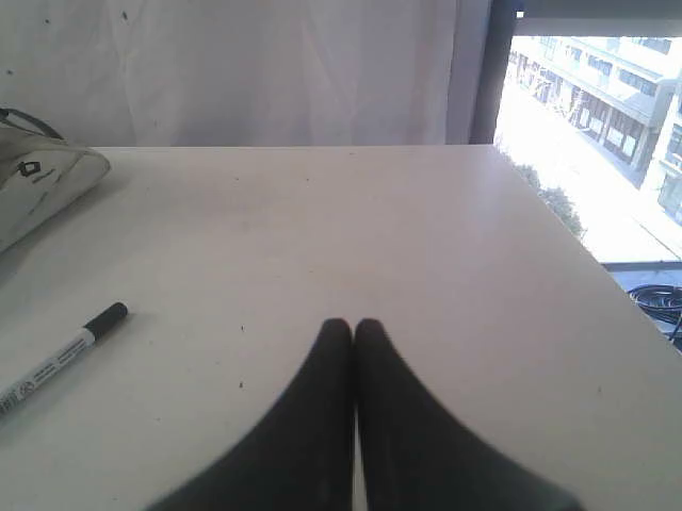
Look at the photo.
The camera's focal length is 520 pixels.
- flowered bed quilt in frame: no
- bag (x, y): x=37, y=181
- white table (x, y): x=373, y=213
